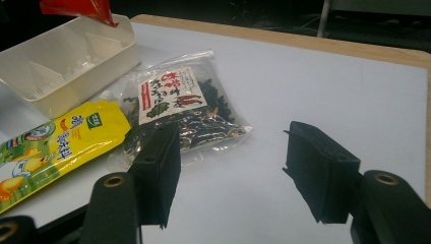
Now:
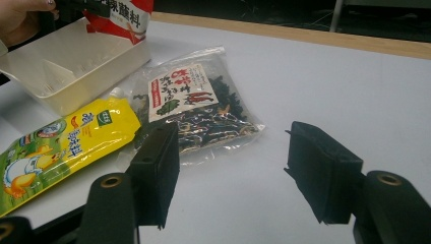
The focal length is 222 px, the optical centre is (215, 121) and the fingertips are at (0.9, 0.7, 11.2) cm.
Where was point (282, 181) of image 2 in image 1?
[271, 181]
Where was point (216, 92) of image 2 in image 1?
[205, 95]
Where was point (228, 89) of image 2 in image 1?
[216, 92]
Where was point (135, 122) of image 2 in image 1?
[125, 124]
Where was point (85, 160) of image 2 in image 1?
[75, 162]
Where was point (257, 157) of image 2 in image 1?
[245, 157]
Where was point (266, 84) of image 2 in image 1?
[254, 87]
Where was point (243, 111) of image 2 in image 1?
[231, 113]
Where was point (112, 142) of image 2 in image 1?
[102, 144]
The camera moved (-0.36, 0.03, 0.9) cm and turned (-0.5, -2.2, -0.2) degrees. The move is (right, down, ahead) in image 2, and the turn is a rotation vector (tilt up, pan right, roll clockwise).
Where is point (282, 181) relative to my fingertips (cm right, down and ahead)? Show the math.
Match in image 1: (271, 181)
Lens distortion: small
With the camera's turn undone = (271, 181) rotated by (0.5, 2.2, 0.2) degrees = (280, 180)
Shift in x = 280 - 282 = -2 px, too small to triangulate
Estimated depth: about 24.5 cm
Right of the camera = (x - centre x) * depth / focal length = (282 - 215) * 24.5 / 222 = 7.4 cm
Down from the camera = (y - centre y) * depth / focal length = (181 - 121) * 24.5 / 222 = 6.6 cm
From the fingertips = (right, down, depth) - fingertips = (7.4, 6.6, 24.5) - (0.9, 0.7, 11.2) = (6.5, 5.9, 13.3) cm
Between the fingers? no
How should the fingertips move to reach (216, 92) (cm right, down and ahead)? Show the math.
Match in image 1: (205, 95)
Lens distortion: small
With the camera's turn undone = (205, 95) rotated by (0.5, 2.2, 0.2) degrees = (214, 93)
Shift in x = 214 - 216 = -2 px, too small to triangulate
Estimated depth: about 32.9 cm
Right of the camera: about 0.3 cm
Down from the camera: about -4.3 cm
From the fingertips = (right, down, depth) - fingertips = (0.3, -4.3, 32.9) - (0.9, 0.7, 11.2) = (-0.6, -5.0, 21.7) cm
Between the fingers? no
